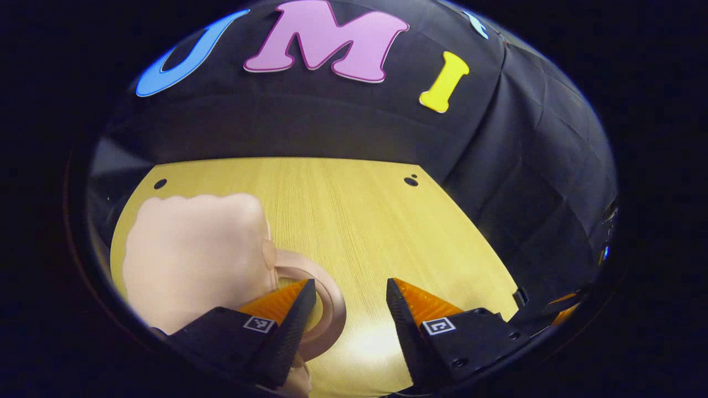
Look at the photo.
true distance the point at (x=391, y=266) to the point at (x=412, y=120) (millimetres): 481
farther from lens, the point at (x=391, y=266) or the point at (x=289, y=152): point at (x=289, y=152)
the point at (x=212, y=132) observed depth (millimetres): 336
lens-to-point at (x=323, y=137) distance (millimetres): 480
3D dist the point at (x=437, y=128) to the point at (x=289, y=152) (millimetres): 509
